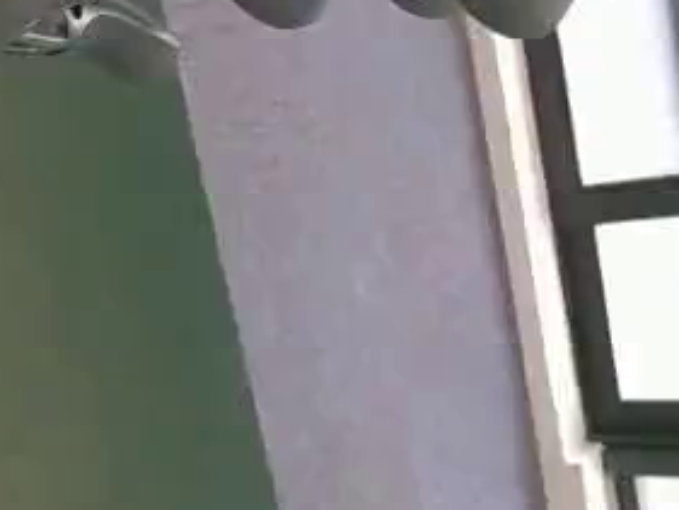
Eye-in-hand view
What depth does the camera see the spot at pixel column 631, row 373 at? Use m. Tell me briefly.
Depth: 2.66 m.
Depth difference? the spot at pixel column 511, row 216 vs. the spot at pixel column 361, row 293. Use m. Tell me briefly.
0.49 m, approximately.
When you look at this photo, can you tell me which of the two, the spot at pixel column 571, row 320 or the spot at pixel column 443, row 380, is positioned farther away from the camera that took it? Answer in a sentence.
The spot at pixel column 571, row 320 is farther.
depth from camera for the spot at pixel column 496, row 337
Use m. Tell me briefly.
Somewhere near 2.42 m.
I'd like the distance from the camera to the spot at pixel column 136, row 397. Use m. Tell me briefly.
About 0.59 m from the camera.
